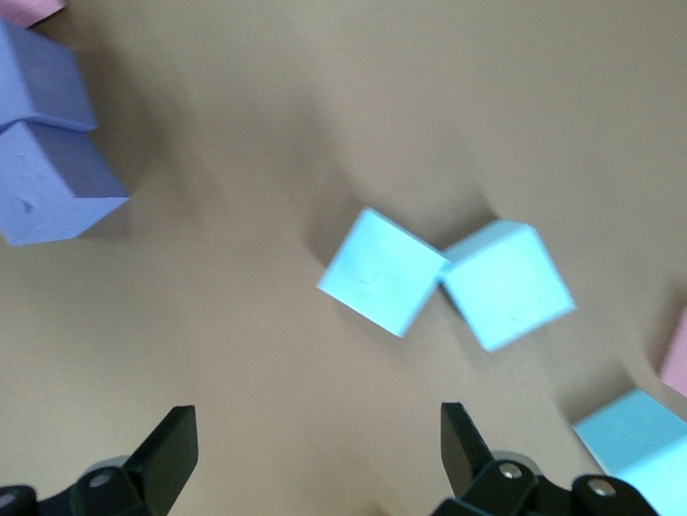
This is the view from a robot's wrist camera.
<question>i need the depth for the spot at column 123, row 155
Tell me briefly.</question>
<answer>The z-distance from the camera to the spot at column 123, row 155 is 31.9 centimetres.</answer>
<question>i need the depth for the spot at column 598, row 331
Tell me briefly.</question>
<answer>The z-distance from the camera to the spot at column 598, row 331 is 31.6 centimetres.</answer>
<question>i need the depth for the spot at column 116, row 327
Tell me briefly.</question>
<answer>The z-distance from the camera to the spot at column 116, row 327 is 34.3 centimetres.</answer>
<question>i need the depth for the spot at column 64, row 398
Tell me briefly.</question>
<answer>The z-distance from the camera to the spot at column 64, row 398 is 35.6 centimetres.</answer>
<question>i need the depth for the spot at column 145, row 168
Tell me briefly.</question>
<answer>The z-distance from the camera to the spot at column 145, row 168 is 32.0 centimetres.</answer>
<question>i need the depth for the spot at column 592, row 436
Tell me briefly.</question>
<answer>The z-distance from the camera to the spot at column 592, row 436 is 30.7 centimetres.</answer>
